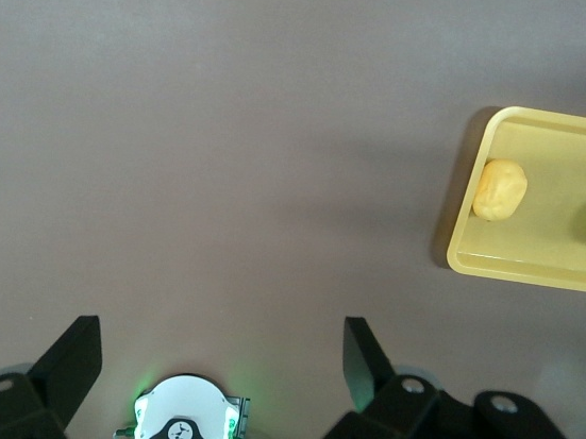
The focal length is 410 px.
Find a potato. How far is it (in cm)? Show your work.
Location: (499, 189)
Opposite edges: (490, 220), (510, 161)
Size in the image = sqrt((510 - 490)**2 + (220 - 161)**2) = 62 px
Real size ~ 9.1 cm
Distance from the camera = focal length * real size / size in the image = 410 * 9.1 / 62 = 60.2 cm
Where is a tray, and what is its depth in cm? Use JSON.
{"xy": [533, 264], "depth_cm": 66.7}
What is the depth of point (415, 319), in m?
0.694
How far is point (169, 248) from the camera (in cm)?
66.5
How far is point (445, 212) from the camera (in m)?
0.644
